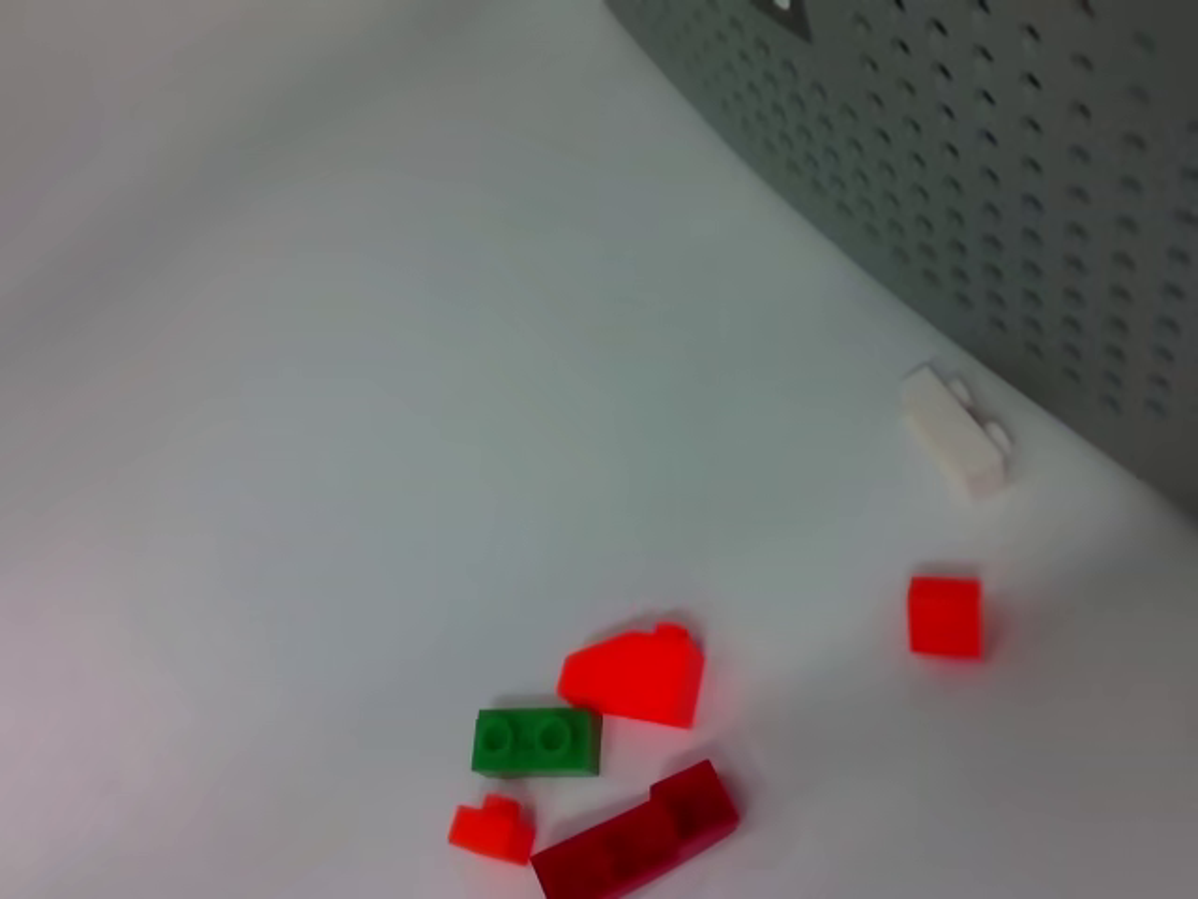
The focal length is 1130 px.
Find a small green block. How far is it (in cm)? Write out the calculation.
Position in the image: (517, 740)
Edge pixels: (474, 742), (599, 742)
Apparent span = 599 - 474 = 125 px
True span ~ 3.3 cm
Depth = focal length * true span / apparent span = 1130 * 3.3 / 125 = 29.8 cm
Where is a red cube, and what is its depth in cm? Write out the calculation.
Position in the image: (942, 604)
Edge pixels: (946, 577), (946, 656)
Apparent span = 656 - 577 = 79 px
True span ~ 1.8 cm
Depth = focal length * true span / apparent span = 1130 * 1.8 / 79 = 25.7 cm
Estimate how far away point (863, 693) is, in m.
0.273
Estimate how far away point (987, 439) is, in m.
0.276
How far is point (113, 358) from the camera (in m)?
0.417
